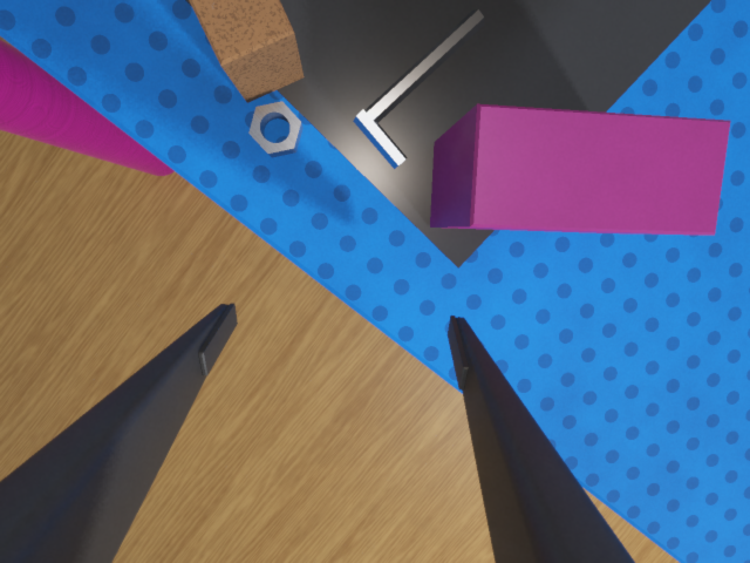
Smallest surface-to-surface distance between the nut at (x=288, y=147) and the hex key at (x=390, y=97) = 0.7 in
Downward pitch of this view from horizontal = 81°
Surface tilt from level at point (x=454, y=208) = 90°
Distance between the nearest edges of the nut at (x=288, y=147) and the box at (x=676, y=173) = 1.9 in
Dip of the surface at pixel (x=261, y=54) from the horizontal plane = 89°
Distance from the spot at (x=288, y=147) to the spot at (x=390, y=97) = 1.6 in
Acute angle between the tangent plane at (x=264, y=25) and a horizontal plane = 0°
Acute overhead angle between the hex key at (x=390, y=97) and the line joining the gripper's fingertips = 45°
